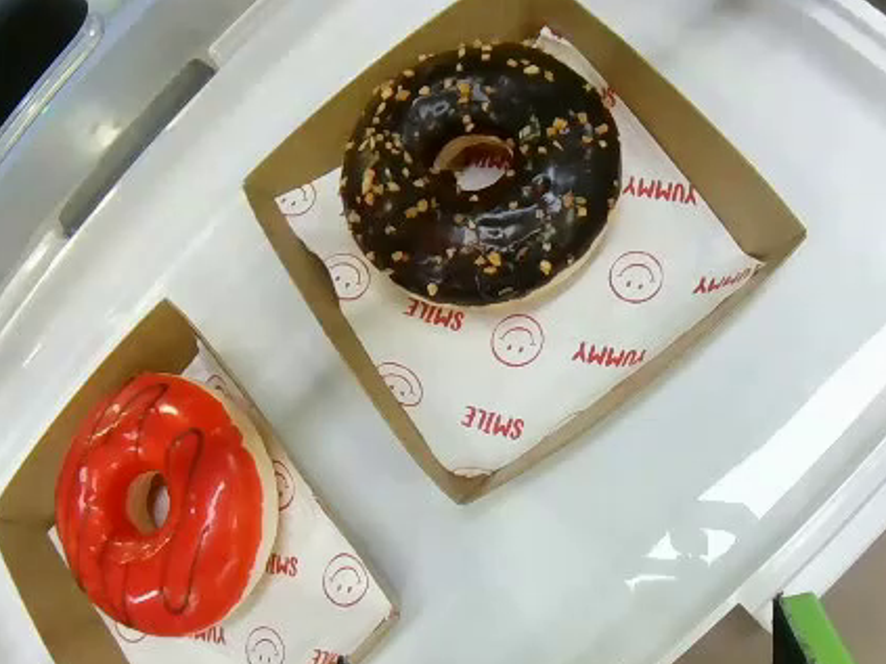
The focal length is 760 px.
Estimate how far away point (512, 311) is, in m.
0.240
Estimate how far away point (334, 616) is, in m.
0.248
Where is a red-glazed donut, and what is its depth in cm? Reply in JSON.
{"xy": [170, 579], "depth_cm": 23.5}
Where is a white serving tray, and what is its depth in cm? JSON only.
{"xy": [763, 463], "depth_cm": 22.5}
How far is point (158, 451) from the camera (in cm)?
24.1
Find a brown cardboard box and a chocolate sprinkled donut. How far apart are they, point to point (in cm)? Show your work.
Brown cardboard box: pixel (516, 3), depth: about 24.0 cm
Chocolate sprinkled donut: pixel (459, 248), depth: about 22.4 cm
Gap across the image: about 9.4 cm
Depth gap = 24.0 - 22.4 = 1.6 cm
Straight-line distance = sqrt(gap across the image^2 + depth gap^2) = sqrt(9.4^2 + 1.6^2) = 9.5 cm
